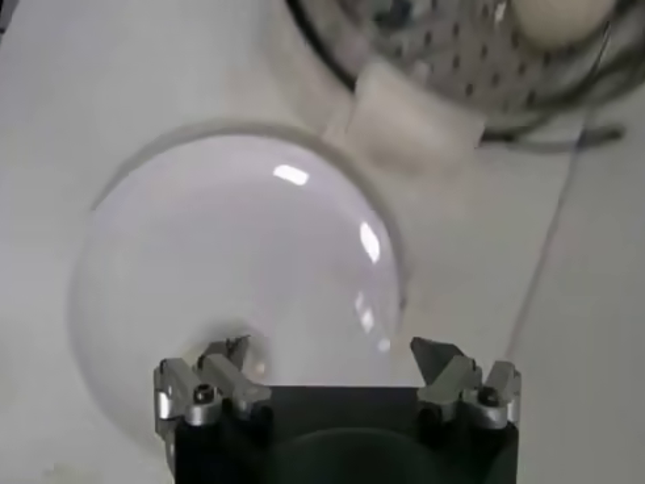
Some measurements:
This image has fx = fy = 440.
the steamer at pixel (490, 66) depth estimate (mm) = 339
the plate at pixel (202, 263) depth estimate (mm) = 417
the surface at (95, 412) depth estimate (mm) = 396
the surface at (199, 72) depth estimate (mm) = 423
